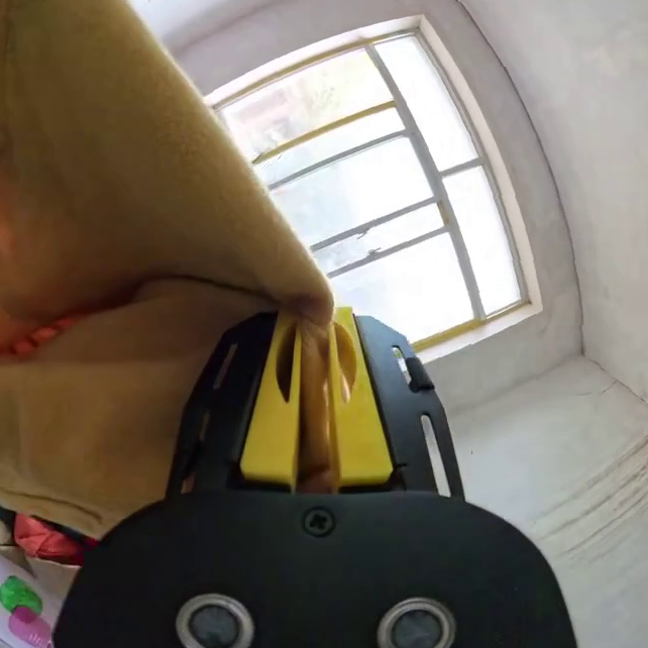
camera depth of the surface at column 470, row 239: 2070 millimetres
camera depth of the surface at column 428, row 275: 2322 millimetres
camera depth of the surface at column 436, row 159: 1872 millimetres
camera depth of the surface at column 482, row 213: 1983 millimetres
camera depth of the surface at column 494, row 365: 2266 millimetres
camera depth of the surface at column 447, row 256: 2236 millimetres
